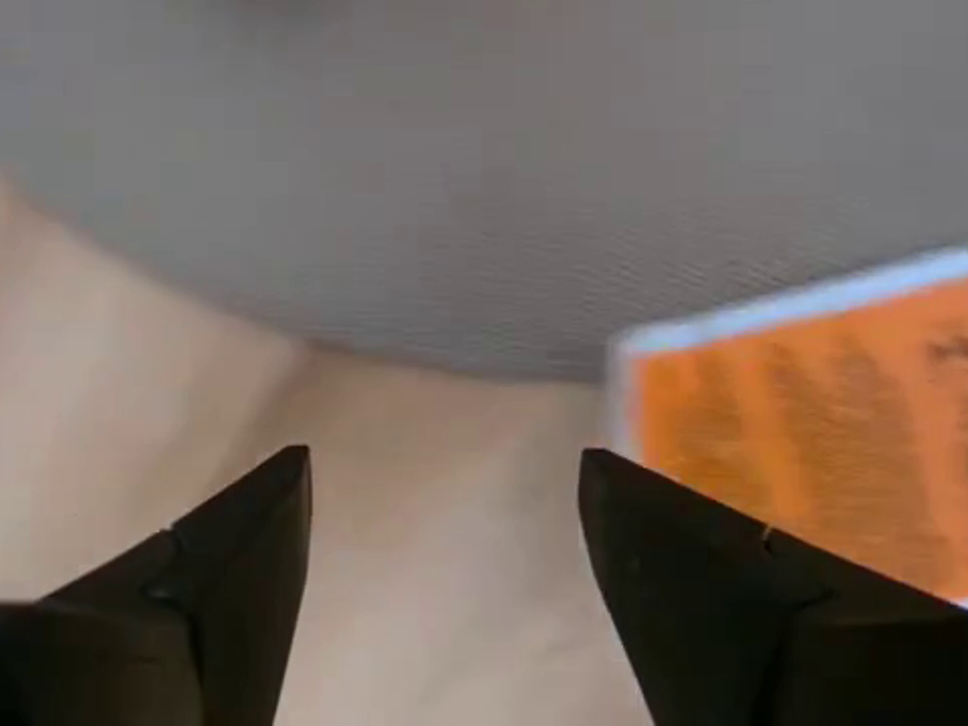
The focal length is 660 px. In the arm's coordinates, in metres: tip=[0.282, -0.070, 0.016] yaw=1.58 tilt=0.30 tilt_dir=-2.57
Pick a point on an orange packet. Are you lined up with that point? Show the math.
Orange packet: pixel (841, 422)
Going straight down, the gripper lands at: (460, 448)
Gap right in the image ≈ 0.068 m
Gap up in the image ≈ 0.009 m
Image right, in the arm's axes = (cos(yaw), sin(yaw)) = (cos(1.58), sin(1.58)) = (-0.009, 1.000)
Image up, in the arm's axes = (-sin(yaw), cos(yaw)) = (-1.000, -0.009)
Move = gap right × image right + gap up × image up = 0.068 × (-0.009, 1.000) + 0.009 × (-1.000, -0.009) = (-0.010, 0.068) m
New position = tip + move = (0.282, -0.070) + (-0.010, 0.068) = (0.272, -0.002) m
Length of the move = √((-0.010)² + 0.068²) = 0.069 m
Lined up (within 0.02 m)? 0.069 ≥ 0.02, so no
